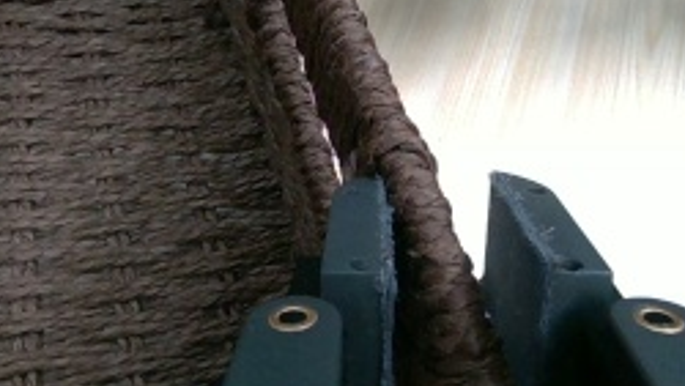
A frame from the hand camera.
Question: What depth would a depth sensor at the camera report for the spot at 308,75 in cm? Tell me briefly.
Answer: Close to 16.3 centimeters.

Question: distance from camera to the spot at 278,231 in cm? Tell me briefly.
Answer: Around 21.5 centimeters.

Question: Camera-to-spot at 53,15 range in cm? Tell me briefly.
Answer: I'd say 25.1 centimeters.

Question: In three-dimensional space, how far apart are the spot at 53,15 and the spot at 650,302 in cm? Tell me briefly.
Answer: Straight line: 25.4 centimeters.

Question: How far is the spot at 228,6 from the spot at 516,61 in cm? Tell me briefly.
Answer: Around 13.6 centimeters.

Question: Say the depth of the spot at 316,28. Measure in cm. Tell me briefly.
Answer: Approximately 14.6 centimeters.

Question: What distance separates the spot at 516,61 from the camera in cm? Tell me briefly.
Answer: It's 28.3 centimeters away.

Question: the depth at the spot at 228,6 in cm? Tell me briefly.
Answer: Roughly 24.7 centimeters from the viewpoint.

